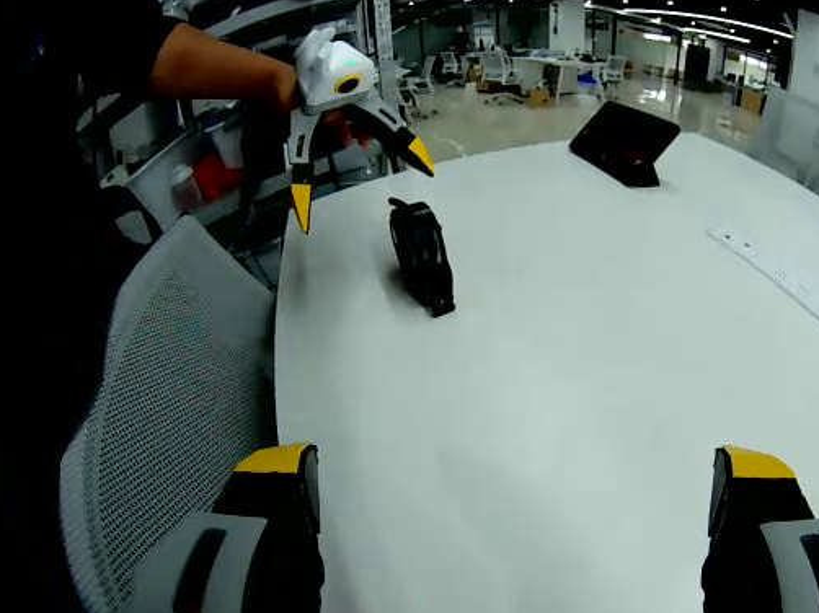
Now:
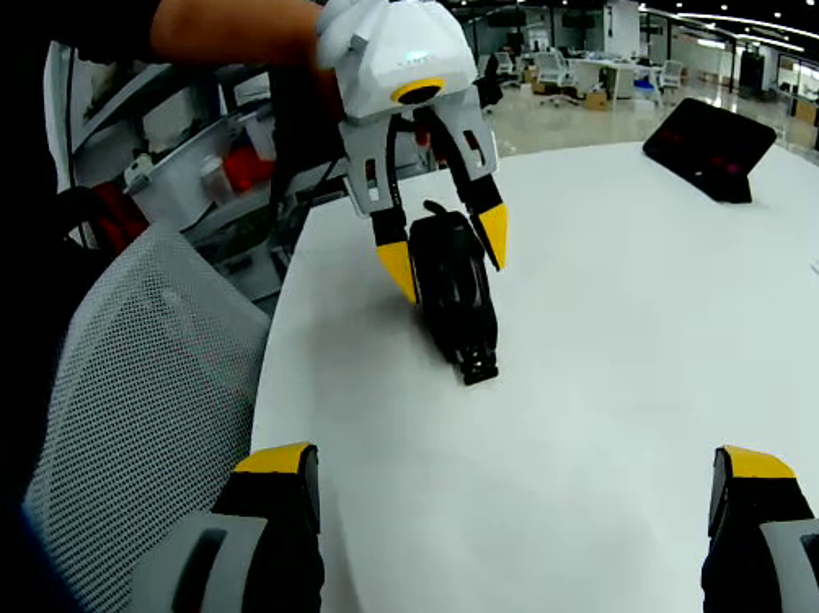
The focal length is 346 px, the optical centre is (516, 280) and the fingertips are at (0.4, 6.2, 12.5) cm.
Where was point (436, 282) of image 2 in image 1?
[411, 252]
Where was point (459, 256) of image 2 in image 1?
[426, 229]
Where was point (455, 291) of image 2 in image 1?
[425, 252]
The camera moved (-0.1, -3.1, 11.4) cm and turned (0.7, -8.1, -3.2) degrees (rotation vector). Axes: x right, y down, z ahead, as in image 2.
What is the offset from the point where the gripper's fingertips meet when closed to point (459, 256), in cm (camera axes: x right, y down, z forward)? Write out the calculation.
Same point in image 1: (426, 229)
Lens distortion: too large to triangulate
Estimated depth ~ 21.2 cm
Right of the camera = (x - centre x) * depth / focal length = (459 - 516) * 21.2 / 346 = -3.5 cm
Down from the camera = (y - centre y) * depth / focal length = (256 - 280) * 21.2 / 346 = -1.5 cm
Offset = (right, down, depth) - fingertips = (-3.5, -1.5, 21.2) - (0.4, 6.2, 12.5) = (-3.9, -7.7, 8.7) cm
Between the fingers? no
